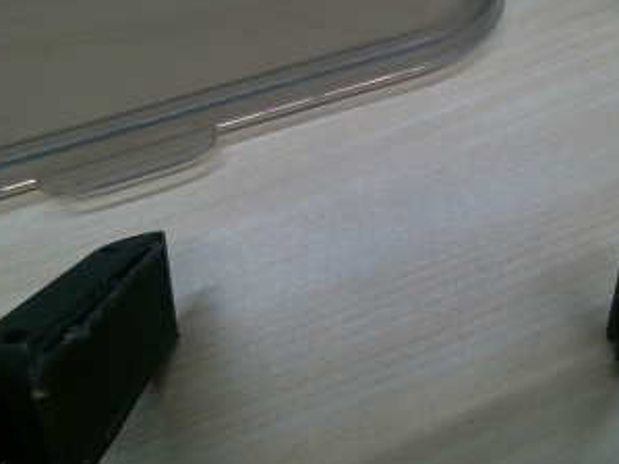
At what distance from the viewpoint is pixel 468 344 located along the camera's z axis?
0.307ft

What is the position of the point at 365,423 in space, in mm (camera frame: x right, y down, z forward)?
(11, 38, 89)

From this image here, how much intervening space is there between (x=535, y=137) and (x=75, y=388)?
0.11 meters

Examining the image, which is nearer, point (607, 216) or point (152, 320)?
point (152, 320)

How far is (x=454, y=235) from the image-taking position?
105mm

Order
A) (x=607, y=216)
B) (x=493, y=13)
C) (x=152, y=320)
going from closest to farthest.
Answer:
(x=152, y=320) < (x=607, y=216) < (x=493, y=13)

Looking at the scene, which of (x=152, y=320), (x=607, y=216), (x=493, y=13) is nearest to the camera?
(x=152, y=320)

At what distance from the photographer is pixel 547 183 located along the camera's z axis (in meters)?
0.11

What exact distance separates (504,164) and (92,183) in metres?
0.10

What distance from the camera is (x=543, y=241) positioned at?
4.01 inches

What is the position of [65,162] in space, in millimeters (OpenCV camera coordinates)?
(-61, -18, 119)

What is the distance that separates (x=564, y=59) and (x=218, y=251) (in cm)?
11.3

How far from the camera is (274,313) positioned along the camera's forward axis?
0.331 ft

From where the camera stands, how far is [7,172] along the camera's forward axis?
4.63 inches

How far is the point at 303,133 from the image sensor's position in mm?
121

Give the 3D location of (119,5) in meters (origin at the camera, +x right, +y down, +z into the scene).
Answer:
(-0.060, -0.072, 0.147)

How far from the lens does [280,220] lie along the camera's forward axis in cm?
11.1

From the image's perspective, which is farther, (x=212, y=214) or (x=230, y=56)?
(x=230, y=56)

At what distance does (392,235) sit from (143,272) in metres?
0.06

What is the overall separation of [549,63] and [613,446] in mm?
102

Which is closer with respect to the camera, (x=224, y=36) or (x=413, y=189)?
(x=413, y=189)

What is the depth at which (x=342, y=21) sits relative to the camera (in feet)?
0.45

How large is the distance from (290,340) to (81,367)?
0.04 metres
